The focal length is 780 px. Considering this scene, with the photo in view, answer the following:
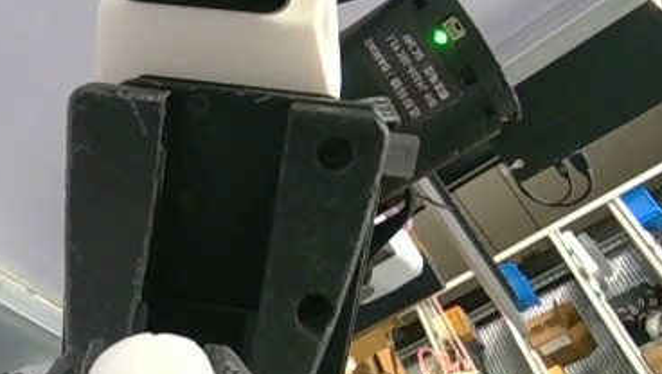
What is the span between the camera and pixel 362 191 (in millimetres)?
168

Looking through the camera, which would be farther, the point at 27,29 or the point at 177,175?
the point at 27,29

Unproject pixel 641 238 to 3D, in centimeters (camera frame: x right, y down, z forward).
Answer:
(148.3, 26.8, 419.0)

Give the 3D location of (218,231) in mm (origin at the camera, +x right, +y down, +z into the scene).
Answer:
(-25, 10, 173)

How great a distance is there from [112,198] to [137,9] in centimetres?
5.0

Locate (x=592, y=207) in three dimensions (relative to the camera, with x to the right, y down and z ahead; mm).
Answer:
(1325, 124, 4421)

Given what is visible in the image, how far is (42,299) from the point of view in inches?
32.31

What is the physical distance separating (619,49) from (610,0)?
0.15 metres

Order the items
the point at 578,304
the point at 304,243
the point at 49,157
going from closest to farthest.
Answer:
1. the point at 304,243
2. the point at 49,157
3. the point at 578,304

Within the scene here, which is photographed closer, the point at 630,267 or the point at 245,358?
the point at 245,358

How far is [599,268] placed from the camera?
4.33 metres

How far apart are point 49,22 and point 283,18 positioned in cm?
51.9

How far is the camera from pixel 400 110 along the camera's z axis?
251 millimetres

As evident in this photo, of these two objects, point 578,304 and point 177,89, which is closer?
point 177,89

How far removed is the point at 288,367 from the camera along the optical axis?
0.17 meters

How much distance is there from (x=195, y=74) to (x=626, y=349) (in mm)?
4001

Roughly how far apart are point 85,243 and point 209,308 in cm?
3.3

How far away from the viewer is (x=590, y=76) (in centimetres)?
93.7

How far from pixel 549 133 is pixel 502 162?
0.06m

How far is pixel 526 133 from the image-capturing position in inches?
37.83

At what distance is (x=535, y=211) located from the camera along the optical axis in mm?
4767

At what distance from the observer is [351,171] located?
0.552 ft

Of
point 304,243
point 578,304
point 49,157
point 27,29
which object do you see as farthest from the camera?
point 578,304
